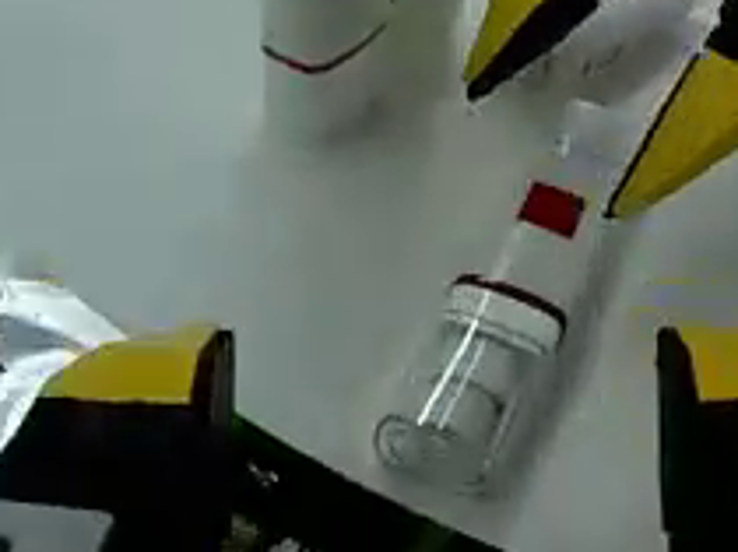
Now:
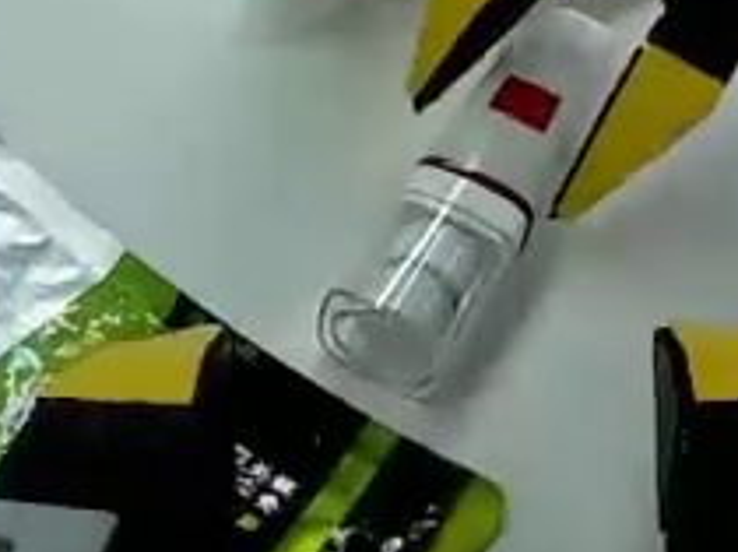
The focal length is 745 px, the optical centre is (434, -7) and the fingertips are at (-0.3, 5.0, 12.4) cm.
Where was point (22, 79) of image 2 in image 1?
[57, 206]
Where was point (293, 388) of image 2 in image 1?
[349, 493]
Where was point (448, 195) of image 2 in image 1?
[479, 309]
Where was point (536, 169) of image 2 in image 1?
[566, 273]
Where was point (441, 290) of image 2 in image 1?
[485, 400]
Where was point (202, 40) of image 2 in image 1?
[232, 149]
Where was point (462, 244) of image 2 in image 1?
[501, 356]
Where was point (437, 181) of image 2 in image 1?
[471, 297]
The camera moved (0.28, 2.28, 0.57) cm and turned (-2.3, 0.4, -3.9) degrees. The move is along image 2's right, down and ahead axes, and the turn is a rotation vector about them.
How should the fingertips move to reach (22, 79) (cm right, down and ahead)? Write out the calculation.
Same point in image 1: (57, 206)
Lens distortion: too large to triangulate
Depth ≈ 18.5 cm
Right of the camera ≈ -11.5 cm
Down from the camera ≈ 2.4 cm
From the fingertips = (right, down, depth) - fingertips = (-11.5, 2.4, 18.5) - (-0.3, 5.0, 12.4) = (-11.2, -2.6, 6.1) cm
Between the fingers? no
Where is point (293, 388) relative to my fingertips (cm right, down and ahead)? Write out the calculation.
Same point in image 1: (349, 493)
Lens distortion: too large to triangulate
Depth ≈ 13.1 cm
Right of the camera ≈ -2.8 cm
Down from the camera ≈ 7.8 cm
From the fingertips = (right, down, depth) - fingertips = (-2.8, 7.8, 13.1) - (-0.3, 5.0, 12.4) = (-2.5, 2.8, 0.7) cm
Between the fingers? no
